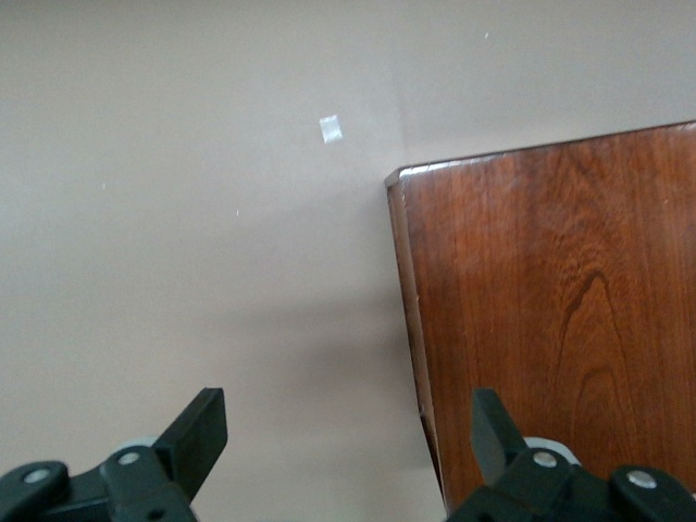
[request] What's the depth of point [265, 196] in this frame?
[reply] approx. 566mm
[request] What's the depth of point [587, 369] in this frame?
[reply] approx. 378mm
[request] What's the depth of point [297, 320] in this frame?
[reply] approx. 590mm
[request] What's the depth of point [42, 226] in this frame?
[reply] approx. 575mm
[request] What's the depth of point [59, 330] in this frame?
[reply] approx. 597mm
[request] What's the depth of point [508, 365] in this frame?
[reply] approx. 377mm
